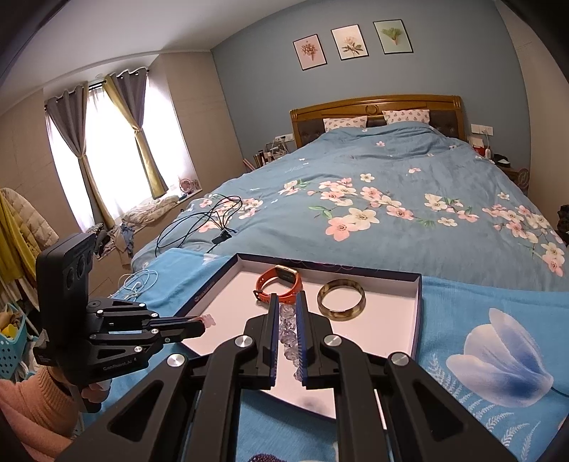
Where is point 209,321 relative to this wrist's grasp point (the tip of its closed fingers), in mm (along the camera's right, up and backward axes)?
(-77, -39, -72)

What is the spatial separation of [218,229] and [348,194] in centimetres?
51.4

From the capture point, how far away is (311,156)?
1.485 m

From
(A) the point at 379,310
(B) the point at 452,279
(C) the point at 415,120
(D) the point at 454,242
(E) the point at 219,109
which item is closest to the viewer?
(A) the point at 379,310

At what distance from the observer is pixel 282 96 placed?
6.828 ft

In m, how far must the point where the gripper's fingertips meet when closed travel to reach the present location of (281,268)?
0.194

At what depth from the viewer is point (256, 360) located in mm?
73

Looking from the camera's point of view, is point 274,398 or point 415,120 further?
point 415,120

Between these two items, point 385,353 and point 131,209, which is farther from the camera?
point 131,209

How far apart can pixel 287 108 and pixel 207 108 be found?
3.363 feet

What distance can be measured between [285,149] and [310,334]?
8.671ft

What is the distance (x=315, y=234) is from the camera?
52.8 cm

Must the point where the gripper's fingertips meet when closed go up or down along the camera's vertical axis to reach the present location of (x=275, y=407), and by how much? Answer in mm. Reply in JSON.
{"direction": "down", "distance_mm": 123}

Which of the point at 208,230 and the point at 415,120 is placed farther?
the point at 415,120

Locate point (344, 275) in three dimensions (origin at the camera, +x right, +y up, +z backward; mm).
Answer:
(80, -40, -287)

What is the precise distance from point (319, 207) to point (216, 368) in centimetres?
58.2

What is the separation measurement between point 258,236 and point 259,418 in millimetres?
478

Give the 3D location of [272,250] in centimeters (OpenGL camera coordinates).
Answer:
(-3.1, -1.1, -54.4)

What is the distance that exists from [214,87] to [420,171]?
108.17 inches

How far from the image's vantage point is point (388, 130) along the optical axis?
4.836 ft

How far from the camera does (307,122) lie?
80.68 inches

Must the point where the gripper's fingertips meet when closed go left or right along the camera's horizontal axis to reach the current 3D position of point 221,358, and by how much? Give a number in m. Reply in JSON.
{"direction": "left", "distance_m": 0.024}

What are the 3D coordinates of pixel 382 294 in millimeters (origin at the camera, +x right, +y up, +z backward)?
(125, -63, -260)

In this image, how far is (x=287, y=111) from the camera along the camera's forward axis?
216.7cm

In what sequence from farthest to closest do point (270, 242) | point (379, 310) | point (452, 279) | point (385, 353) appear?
point (270, 242) → point (452, 279) → point (379, 310) → point (385, 353)

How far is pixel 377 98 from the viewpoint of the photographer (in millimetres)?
1575

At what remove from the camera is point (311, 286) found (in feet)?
1.012
